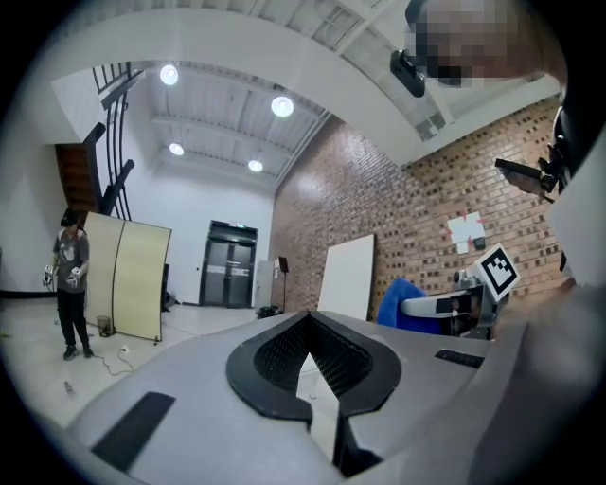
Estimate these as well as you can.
the point at (211,317) → the point at (190,196) length (feet)	14.6
the point at (262,275) vs the point at (211,317) farther	point at (262,275)
farther item, the point at (187,269) vs the point at (260,224)	point at (260,224)
more distant: the point at (190,196) or the point at (365,286)	point at (190,196)
distance camera to the point at (275,283) (feet)	14.8
